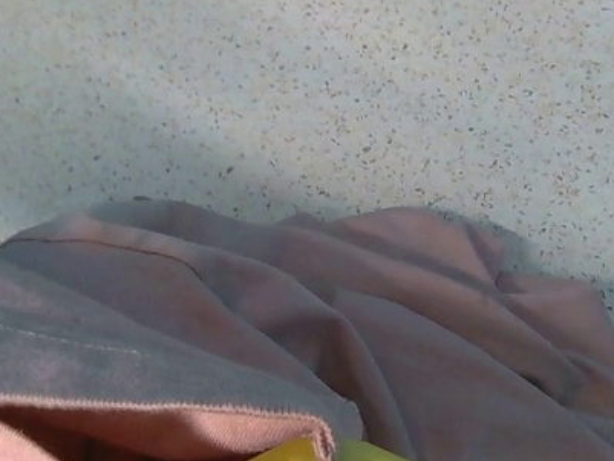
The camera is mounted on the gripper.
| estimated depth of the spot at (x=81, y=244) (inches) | 8 |
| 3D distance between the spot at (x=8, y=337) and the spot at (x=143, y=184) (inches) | 11 |
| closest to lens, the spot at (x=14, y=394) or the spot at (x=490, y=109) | spot at (x=14, y=394) |
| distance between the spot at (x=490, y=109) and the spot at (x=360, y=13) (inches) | 5 |
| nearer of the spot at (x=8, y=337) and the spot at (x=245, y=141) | spot at (x=8, y=337) |
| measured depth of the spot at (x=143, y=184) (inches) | 15 |
